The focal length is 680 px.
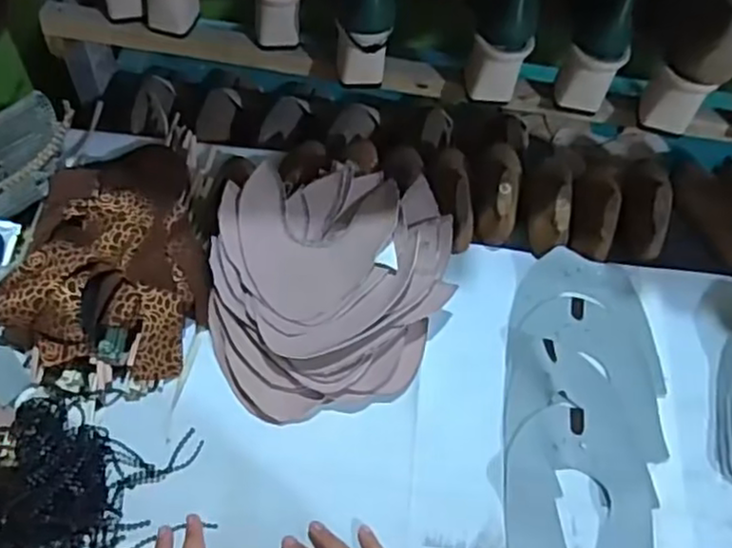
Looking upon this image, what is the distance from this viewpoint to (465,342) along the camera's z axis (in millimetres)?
705

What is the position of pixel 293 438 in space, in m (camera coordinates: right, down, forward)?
(-0.070, 0.157, 0.634)

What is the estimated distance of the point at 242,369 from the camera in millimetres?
651

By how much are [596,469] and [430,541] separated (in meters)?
0.174

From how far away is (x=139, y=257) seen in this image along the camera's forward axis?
62.5 centimetres

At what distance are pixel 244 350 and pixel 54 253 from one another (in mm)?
205

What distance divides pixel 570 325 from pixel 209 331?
37.3cm

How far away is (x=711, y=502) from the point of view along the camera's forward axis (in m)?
0.653

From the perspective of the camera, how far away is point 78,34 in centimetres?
75.0

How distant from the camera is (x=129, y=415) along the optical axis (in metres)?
0.624

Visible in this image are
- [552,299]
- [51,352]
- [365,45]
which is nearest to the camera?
[51,352]

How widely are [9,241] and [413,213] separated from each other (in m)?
0.418

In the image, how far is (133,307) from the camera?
61.2cm

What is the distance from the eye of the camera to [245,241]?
2.222ft

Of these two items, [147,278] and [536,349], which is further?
[536,349]

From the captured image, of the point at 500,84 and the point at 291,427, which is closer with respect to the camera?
the point at 291,427

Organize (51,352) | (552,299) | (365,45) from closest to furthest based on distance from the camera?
(51,352), (365,45), (552,299)

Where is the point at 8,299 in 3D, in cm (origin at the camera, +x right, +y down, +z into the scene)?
(-33.0, 2.3, 58.7)

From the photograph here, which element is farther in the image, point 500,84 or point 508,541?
point 500,84

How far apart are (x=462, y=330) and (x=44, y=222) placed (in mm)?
438

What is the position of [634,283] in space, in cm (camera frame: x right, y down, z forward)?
(28.2, 1.2, 76.4)

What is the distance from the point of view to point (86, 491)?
569 mm
